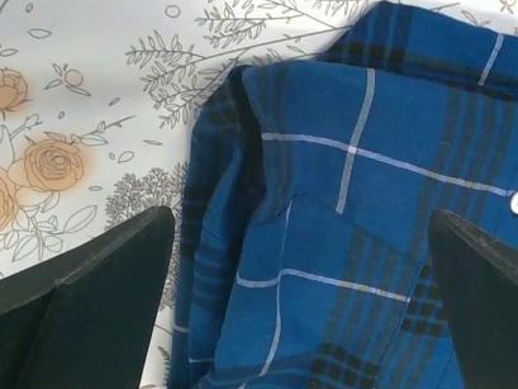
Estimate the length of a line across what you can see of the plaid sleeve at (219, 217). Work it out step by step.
Physical size ≈ 15.9 cm
Opposite edges: (193, 383), (243, 67)
Apparent size = √((243 − 193)² + (383 − 67)²) = 320 px
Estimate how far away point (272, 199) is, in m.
0.208
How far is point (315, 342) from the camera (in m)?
0.252
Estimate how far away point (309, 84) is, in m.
0.214
